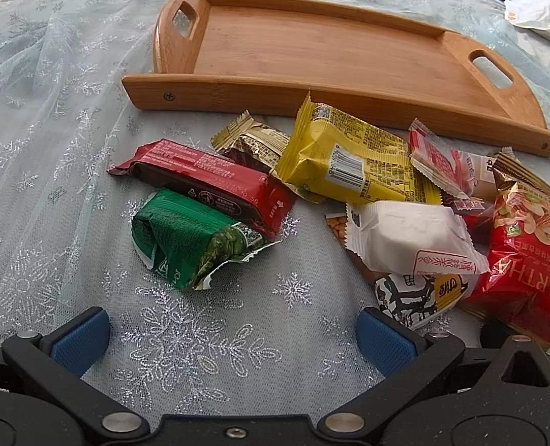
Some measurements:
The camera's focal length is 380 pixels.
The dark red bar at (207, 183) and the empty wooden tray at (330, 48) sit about 0.23 m from each other.
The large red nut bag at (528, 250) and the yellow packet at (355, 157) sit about 0.10 m from each other.
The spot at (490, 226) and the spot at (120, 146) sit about 0.21 m from each other.
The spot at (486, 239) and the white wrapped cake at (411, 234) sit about 0.07 m from each other.
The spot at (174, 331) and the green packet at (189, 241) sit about 0.04 m from each other.
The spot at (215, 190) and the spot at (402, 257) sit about 0.09 m from each other.
